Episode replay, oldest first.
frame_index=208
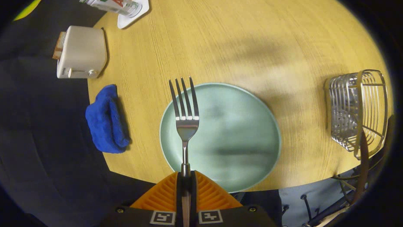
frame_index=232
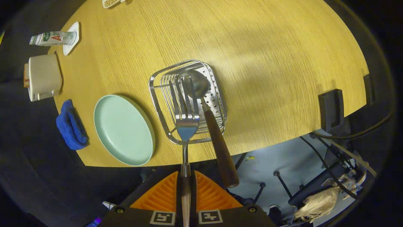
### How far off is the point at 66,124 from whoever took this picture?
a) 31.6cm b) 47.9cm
a)

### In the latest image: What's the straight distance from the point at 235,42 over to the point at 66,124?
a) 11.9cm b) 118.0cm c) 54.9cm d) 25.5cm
c)

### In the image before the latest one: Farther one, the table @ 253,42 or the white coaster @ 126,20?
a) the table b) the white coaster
b)

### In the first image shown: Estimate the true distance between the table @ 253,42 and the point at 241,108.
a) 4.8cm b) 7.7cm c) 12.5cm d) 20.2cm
c)

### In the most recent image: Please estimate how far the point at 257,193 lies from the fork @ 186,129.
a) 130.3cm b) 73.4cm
a)

